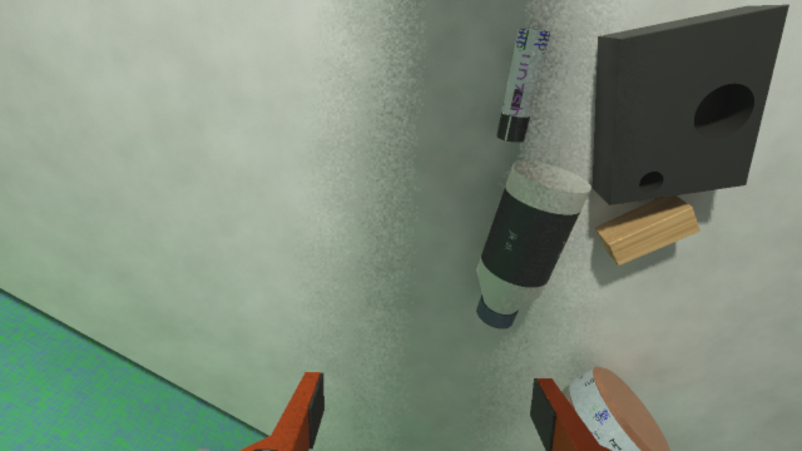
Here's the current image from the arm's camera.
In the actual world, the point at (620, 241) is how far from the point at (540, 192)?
86 millimetres
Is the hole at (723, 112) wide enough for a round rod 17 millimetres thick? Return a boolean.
true
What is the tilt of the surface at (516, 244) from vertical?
59 degrees
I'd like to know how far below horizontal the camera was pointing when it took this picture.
61 degrees
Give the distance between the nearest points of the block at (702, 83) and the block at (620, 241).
13 millimetres
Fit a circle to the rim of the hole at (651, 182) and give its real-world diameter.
14 millimetres
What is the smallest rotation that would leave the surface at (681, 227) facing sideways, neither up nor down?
90 degrees
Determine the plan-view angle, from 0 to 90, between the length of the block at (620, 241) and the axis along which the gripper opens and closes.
34 degrees
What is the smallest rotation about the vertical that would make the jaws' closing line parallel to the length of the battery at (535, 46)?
86 degrees
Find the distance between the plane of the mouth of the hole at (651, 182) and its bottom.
15 millimetres
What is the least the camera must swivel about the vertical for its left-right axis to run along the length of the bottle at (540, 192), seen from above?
79 degrees
